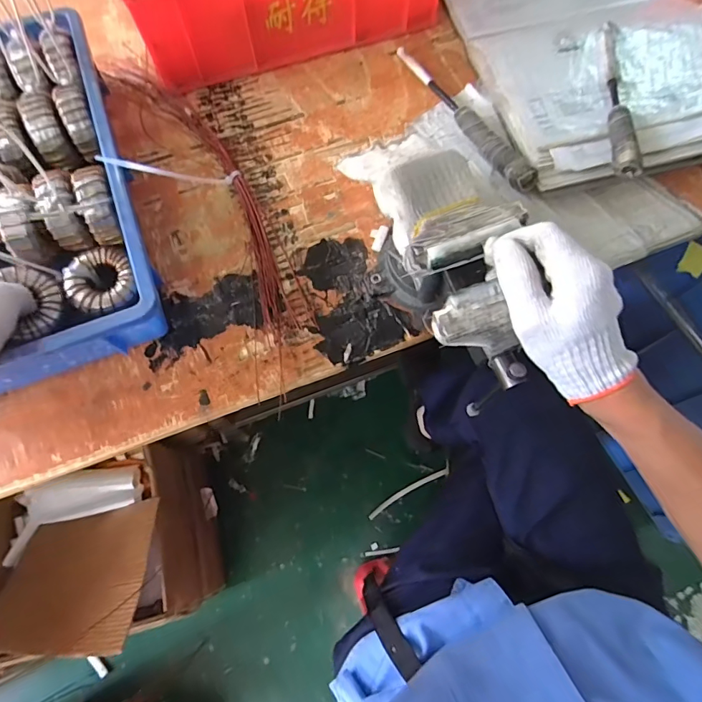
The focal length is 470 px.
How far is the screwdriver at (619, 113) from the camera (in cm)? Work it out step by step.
Edge pixels: (607, 22), (629, 177)
Real span across the view ≈ 18.3 cm
Apparent span = √((629 - 607)² + (177 - 22)²) = 157 px
Depth = focal length × real span / apparent span = 470 × 18.3 / 157 = 54.8 cm
